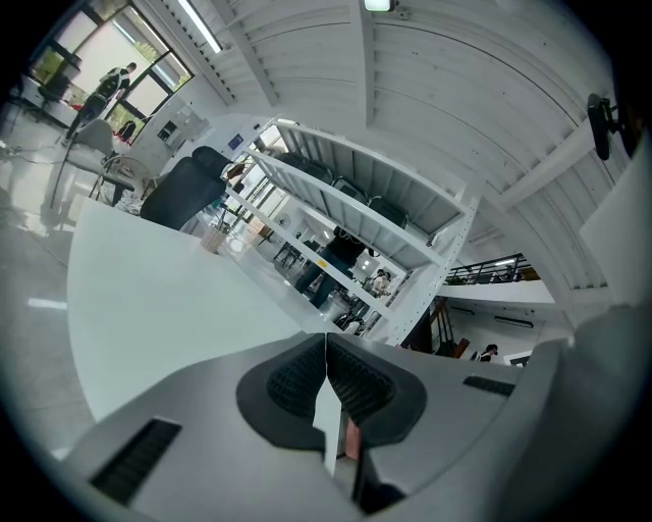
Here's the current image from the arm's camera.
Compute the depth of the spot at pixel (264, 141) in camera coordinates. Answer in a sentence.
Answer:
The z-distance from the camera to the spot at pixel (264, 141) is 500 cm.
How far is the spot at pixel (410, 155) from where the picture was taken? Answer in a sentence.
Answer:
The image puts the spot at pixel (410, 155) at a depth of 165 cm.
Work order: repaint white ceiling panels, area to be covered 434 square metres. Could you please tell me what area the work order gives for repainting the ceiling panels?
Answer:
The work order gives an area of 434 square metres.
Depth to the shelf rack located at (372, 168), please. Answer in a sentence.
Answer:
The camera's distance to the shelf rack located at (372, 168) comes out to 122 cm.
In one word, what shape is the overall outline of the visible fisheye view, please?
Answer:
Round
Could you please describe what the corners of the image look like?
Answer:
Dark and vignetted
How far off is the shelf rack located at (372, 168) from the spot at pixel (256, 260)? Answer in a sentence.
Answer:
A straight line from the spot at pixel (256, 260) to the shelf rack located at (372, 168) would be 143 cm long.
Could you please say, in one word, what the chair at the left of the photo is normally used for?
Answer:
Sitting
